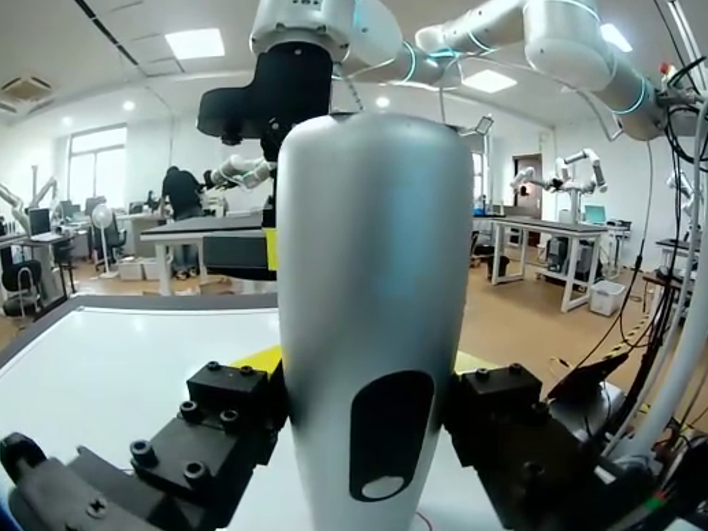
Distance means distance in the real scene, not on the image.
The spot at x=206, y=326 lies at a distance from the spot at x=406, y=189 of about 0.39 meters.
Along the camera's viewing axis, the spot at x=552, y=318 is 2.03 meters out.
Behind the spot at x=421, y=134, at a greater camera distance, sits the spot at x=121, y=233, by 3.20 meters.
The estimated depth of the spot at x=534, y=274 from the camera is 3.39 meters.
